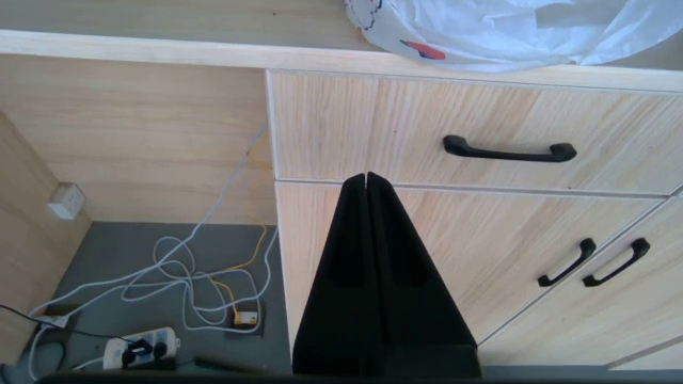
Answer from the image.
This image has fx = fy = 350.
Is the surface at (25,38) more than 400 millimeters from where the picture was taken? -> nope
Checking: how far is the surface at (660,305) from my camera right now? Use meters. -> 0.653 meters.
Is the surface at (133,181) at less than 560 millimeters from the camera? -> nope
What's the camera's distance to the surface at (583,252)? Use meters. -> 0.463 meters, roughly.
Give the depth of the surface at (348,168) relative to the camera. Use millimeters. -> It's 340 millimeters away.
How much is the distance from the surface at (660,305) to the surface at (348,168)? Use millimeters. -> Roughly 694 millimeters.
